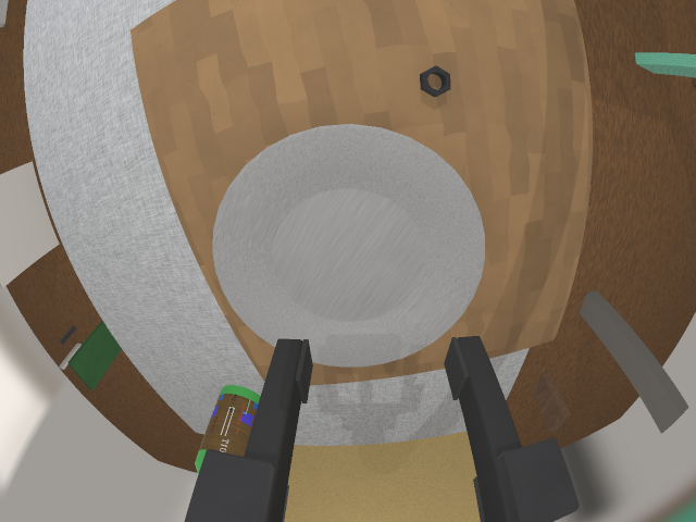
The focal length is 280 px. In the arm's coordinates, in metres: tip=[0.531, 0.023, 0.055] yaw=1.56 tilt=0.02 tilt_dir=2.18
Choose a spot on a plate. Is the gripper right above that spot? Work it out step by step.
Plate: pixel (349, 245)
Spot straight below the gripper: (370, 253)
Offset right in the picture ≈ -0.017 m
Offset up in the picture ≈ 0.008 m
Picture right, in the arm's axes = (cos(yaw), sin(yaw)) = (cos(1.56), sin(1.56)) = (0.011, 1.000)
Picture up, in the arm's axes = (-sin(yaw), cos(yaw)) = (-1.000, 0.011)
Move = offset right × picture right + offset up × picture up = -0.017 × (0.011, 1.000) + 0.008 × (-1.000, 0.011) = (-0.008, -0.017) m
Goal = tip + move = (0.531, 0.023) + (-0.008, -0.017) = (0.523, 0.006) m
Length of the move = √((-0.008)² + (-0.017)²) = 0.019 m
Lined up (within 0.02 m)? 0.019 < 0.02, so yes
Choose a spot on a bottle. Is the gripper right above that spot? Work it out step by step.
Bottle: pixel (230, 422)
Spot straight below the gripper: (370, 253)
Offset right in the picture ≈ -0.169 m
Offset up in the picture ≈ -0.206 m
Picture right, in the arm's axes = (cos(yaw), sin(yaw)) = (cos(1.56), sin(1.56)) = (0.011, 1.000)
Picture up, in the arm's axes = (-sin(yaw), cos(yaw)) = (-1.000, 0.011)
Move = offset right × picture right + offset up × picture up = -0.169 × (0.011, 1.000) + (-0.206) × (-1.000, 0.011) = (0.204, -0.171) m
Goal = tip + move = (0.531, 0.023) + (0.204, -0.171) = (0.735, -0.148) m
Length of the move = √(0.204² + (-0.171)²) = 0.266 m
Lined up (within 0.02 m)? 0.266 ≥ 0.02, so no
